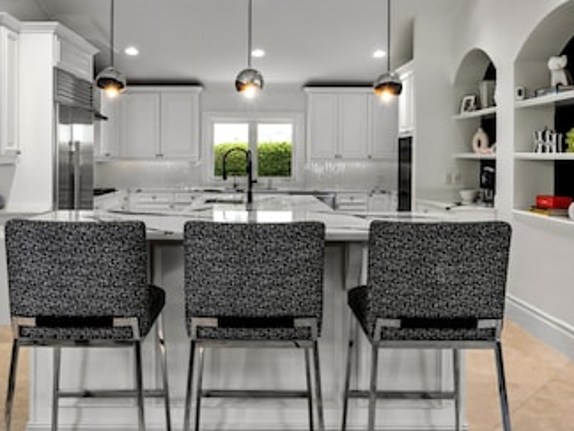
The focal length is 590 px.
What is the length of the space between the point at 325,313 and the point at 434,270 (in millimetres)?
779

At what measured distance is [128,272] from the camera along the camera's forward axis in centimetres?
196

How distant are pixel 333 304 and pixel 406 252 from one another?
2.43 feet

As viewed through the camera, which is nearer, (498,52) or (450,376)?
(450,376)

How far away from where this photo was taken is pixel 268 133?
7.98m

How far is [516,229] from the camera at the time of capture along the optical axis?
470 centimetres

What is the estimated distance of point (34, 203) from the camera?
14.9ft

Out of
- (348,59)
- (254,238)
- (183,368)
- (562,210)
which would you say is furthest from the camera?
(348,59)

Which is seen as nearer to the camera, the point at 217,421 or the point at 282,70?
the point at 217,421

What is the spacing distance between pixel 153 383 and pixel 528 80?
3488 millimetres

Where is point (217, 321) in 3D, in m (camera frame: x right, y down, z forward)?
(-0.24, 0.36, 2.04)

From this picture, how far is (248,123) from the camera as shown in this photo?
7.93 meters

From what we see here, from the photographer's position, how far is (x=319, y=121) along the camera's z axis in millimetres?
7750

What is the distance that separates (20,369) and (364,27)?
4.75 metres

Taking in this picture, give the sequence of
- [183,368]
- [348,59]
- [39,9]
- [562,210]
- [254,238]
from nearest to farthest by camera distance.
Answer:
[254,238]
[183,368]
[562,210]
[39,9]
[348,59]

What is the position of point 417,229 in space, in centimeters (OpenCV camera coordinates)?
(43, 4, 199)

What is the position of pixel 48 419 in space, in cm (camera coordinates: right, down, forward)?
(-105, 89, 263)

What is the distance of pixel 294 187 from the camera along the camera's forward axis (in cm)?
794

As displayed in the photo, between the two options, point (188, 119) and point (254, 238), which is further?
point (188, 119)

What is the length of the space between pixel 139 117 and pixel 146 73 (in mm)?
594

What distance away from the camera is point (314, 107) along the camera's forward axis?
304 inches

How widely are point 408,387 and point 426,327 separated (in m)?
0.73

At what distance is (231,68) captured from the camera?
7319 millimetres
